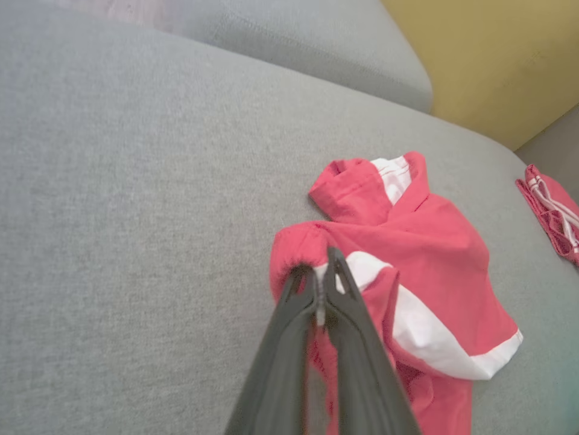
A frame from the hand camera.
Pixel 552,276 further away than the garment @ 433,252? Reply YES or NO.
YES

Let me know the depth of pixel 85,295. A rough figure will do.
154 mm

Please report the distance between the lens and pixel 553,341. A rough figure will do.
295 mm

